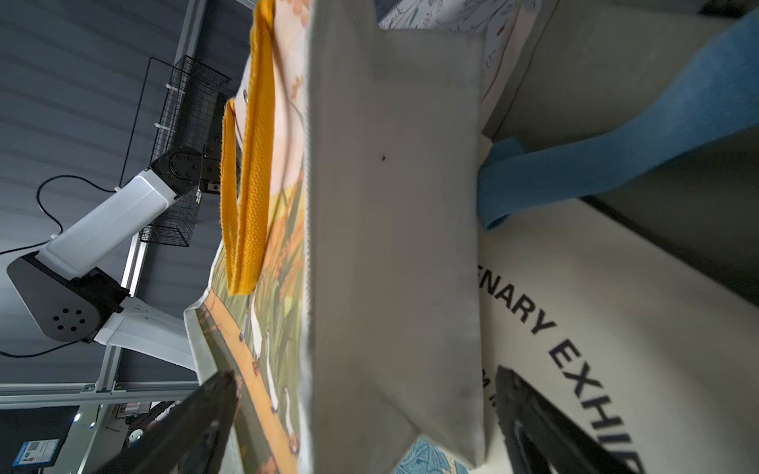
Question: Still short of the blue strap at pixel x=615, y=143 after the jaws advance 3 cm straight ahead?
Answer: yes

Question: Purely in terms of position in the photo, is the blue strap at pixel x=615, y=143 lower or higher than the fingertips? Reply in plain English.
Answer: The blue strap at pixel x=615, y=143 is higher in the photo.

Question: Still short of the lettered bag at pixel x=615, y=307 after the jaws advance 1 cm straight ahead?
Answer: yes

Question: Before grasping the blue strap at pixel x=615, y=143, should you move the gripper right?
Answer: yes

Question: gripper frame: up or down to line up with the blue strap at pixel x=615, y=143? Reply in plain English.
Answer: In the gripper's own frame, the vertical direction toward the blue strap at pixel x=615, y=143 is up.

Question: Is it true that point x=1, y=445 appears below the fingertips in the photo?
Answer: Yes.

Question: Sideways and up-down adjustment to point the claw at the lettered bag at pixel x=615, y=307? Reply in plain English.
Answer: In the wrist camera view, aligning the jaws with the lettered bag at pixel x=615, y=307 takes a move of 10.4 cm to the right and 1.2 cm up.

